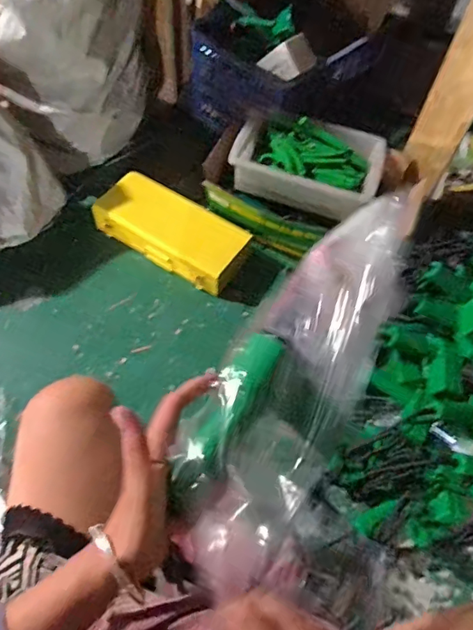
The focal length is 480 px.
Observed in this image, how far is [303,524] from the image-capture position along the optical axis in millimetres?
864

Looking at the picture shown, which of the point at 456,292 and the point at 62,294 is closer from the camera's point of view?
the point at 456,292

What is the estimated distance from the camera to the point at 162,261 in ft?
3.73

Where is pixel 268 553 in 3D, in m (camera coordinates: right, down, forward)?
(0.055, 0.411, 0.835)

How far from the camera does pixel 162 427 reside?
0.39 meters

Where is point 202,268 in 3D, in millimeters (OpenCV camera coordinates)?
(-76, -106, 1090)

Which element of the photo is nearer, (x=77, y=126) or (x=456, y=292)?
(x=456, y=292)

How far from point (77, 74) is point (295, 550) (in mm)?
1073

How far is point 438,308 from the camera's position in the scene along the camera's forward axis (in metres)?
0.99

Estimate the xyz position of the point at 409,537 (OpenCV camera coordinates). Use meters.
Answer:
(0.309, 0.399, 0.865)

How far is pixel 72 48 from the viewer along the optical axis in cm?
101.6

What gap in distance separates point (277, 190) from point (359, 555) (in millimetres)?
757

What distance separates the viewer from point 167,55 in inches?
53.69

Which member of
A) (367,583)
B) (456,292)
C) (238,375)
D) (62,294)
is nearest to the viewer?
(238,375)

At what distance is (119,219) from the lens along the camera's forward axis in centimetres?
114.2

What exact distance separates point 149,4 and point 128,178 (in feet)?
1.57

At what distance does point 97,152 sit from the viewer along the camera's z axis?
1.23 meters

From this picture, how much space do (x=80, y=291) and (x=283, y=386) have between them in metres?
0.84

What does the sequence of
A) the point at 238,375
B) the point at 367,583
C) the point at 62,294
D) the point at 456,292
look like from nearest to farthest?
the point at 238,375 < the point at 367,583 < the point at 456,292 < the point at 62,294

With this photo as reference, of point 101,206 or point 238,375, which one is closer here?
point 238,375

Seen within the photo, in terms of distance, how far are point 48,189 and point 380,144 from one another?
0.78 meters

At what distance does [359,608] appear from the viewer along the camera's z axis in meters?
0.81

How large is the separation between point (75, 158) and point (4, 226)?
0.912ft
